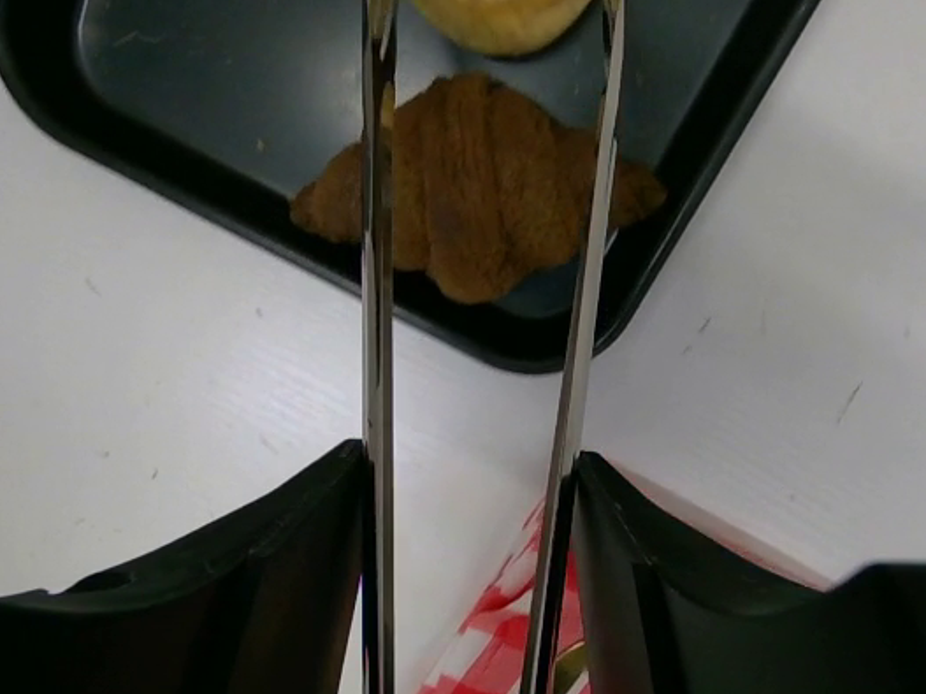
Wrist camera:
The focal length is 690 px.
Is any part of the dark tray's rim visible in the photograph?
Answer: Yes, it is visible.
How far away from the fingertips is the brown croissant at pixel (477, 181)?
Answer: 9.1 cm
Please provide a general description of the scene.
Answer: A dark tray holding a brown croissant and a partly visible, round, golden-yellow item rests on a white surface with scattered dark marks. Two slender metallic gripper fingers extend over the scene from dark mounts at the lower edge. A red and white patterned item is partly visible near the bottom.
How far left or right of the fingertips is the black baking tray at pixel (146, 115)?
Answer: 12.4 cm left
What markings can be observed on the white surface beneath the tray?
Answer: The white surface bears small, scattered dark streaks and flecks.
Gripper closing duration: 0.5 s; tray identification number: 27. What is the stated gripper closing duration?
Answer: 0.5 s
